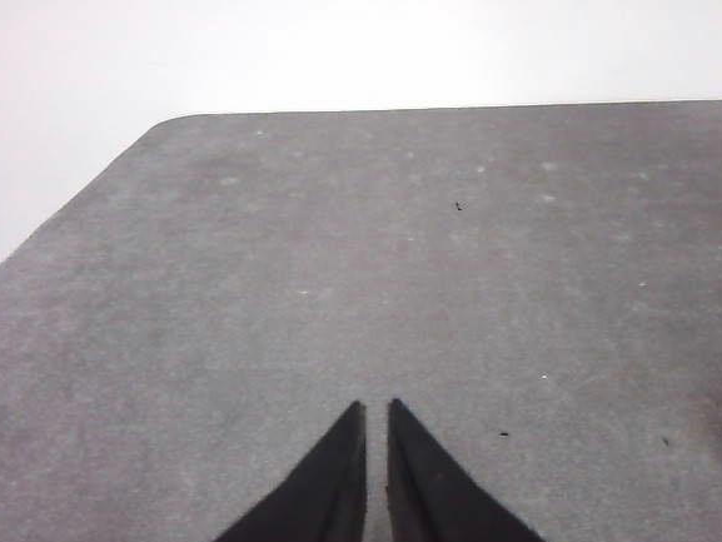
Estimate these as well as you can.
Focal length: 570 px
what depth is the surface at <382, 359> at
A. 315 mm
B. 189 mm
A
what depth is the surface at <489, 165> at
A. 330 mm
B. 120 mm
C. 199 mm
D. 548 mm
D
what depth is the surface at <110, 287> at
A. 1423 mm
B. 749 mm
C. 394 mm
C
